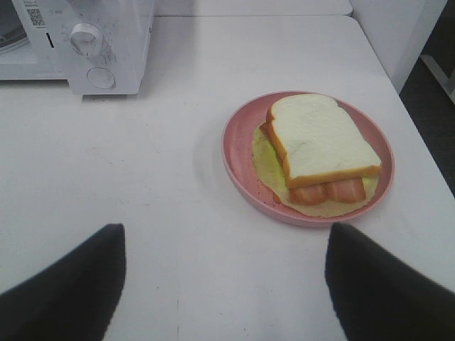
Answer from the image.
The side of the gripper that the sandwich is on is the right.
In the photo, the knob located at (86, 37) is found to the left of the gripper.
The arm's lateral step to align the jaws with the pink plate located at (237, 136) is 21 mm to the right.
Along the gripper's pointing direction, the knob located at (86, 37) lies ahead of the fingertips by 344 mm.
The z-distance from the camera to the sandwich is 397 mm.
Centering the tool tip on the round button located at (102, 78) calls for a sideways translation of 162 mm to the left.
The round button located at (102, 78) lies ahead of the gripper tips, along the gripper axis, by 393 mm.
